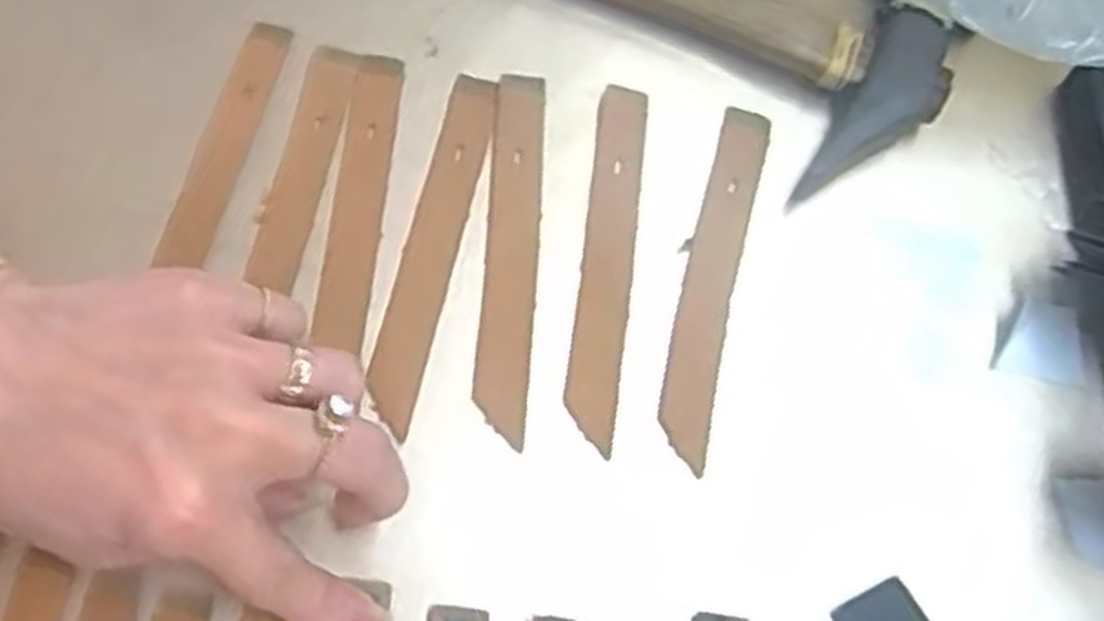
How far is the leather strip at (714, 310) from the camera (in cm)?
34.9
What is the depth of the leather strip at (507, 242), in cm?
35.2
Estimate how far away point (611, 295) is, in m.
0.35
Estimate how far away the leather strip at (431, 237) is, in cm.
35.5
